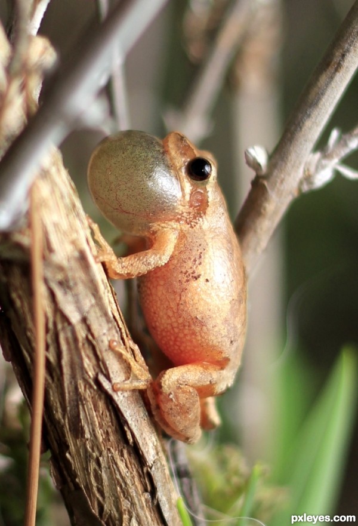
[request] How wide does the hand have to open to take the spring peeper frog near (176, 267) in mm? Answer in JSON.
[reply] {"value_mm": 13}
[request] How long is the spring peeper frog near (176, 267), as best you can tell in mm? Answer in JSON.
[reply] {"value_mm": 30}
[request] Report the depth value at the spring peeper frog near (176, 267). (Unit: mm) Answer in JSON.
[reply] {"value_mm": 70}
